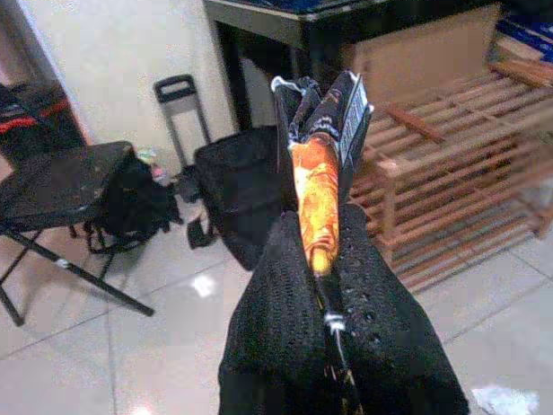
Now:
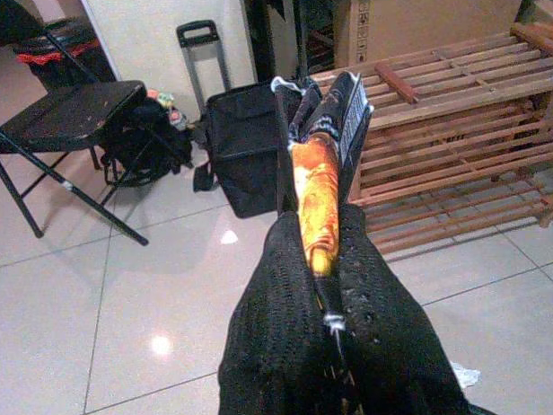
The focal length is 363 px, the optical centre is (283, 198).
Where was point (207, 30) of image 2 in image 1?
[185, 84]
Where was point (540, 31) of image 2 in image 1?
[519, 68]
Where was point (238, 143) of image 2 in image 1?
[243, 195]
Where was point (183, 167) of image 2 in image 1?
[173, 224]
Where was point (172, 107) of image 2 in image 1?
[154, 163]
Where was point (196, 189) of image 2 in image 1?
[193, 246]
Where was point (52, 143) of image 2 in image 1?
[45, 219]
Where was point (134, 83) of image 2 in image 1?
[121, 144]
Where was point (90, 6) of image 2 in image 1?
[60, 69]
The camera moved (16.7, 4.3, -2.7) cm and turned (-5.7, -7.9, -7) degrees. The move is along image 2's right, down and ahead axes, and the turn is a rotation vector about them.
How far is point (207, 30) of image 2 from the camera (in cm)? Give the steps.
In image 1: (185, 84)
Lens distortion: small
Corrected for the turn = (185, 84) rotated by (5.7, 7.9, 7) degrees = (251, 38)
Disparity in x = 251 - 207 = 44 px
Pixels from centre = 251 - 283 = -32 px
Depth = (focal length · move right - pixels from centre · move ahead) / disparity = (363 · 16.7 - (-32) · (-2.7)) / 44 = (6062.1 - 86.4) / 44 = 5975.7 / 44 = 135.8 cm
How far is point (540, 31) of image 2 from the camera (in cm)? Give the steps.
In image 1: (519, 68)
Lens distortion: small
Corrected for the turn = (519, 68) rotated by (5.7, 7.9, 7) degrees = (630, 46)
Disparity in x = 630 - 540 = 90 px
Pixels from centre = 630 - 283 = 347 px
Depth = (focal length · move right - pixels from centre · move ahead) / disparity = (363 · 16.7 - 347 · (-2.7)) / 90 = (6062.1 - (-936.9)) / 90 = 6999 / 90 = 77.8 cm
